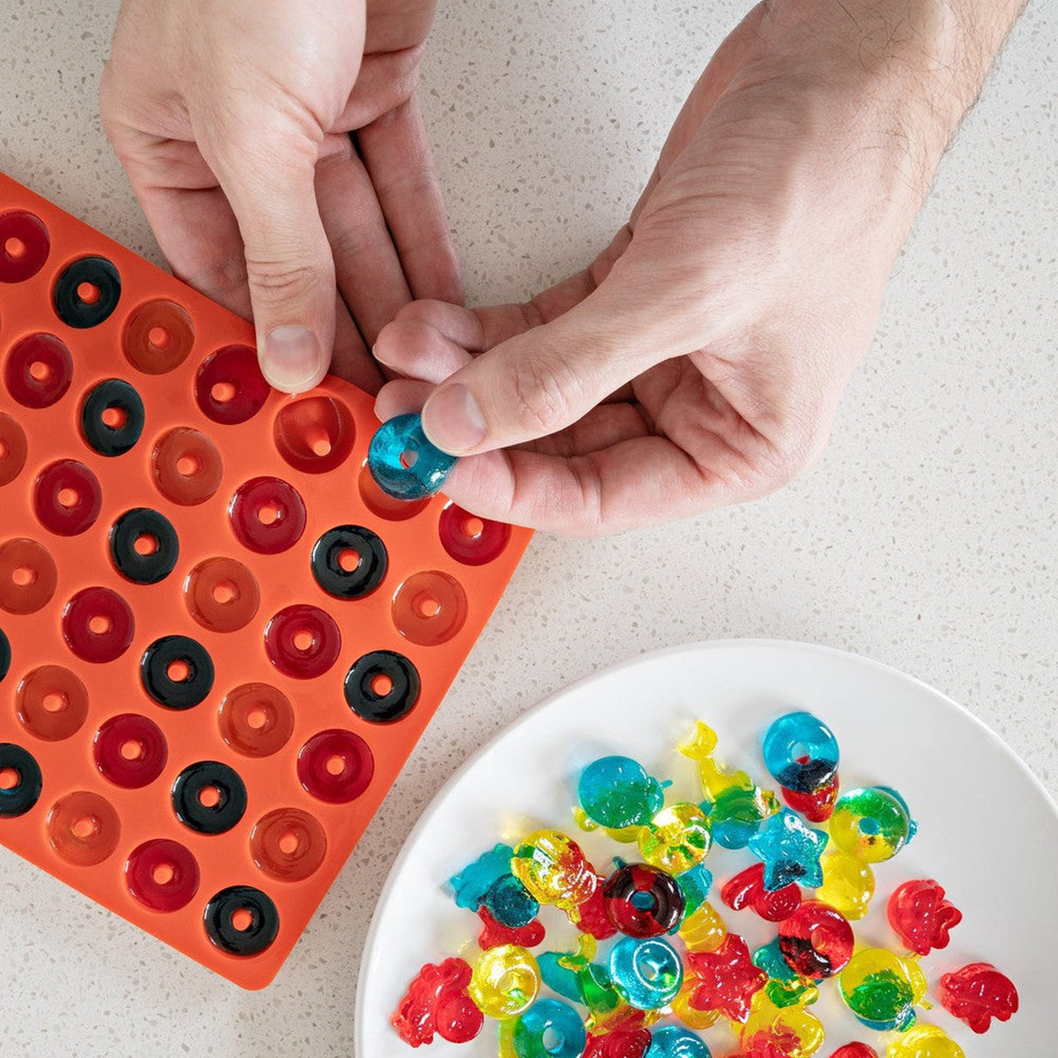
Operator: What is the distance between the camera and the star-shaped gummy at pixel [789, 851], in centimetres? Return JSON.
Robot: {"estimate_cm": 37.0}
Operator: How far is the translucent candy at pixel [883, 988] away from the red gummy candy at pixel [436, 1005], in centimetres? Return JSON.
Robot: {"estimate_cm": 11.4}
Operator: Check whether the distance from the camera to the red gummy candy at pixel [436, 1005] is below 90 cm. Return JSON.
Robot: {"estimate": true}
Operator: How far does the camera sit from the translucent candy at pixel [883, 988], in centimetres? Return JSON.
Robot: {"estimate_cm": 37.2}
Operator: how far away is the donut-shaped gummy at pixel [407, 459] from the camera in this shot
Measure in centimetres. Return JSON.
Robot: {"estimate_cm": 34.2}
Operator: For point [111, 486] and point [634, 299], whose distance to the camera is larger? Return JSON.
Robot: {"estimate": "point [111, 486]"}
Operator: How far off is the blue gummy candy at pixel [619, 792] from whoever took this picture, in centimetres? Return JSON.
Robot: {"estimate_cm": 36.5}
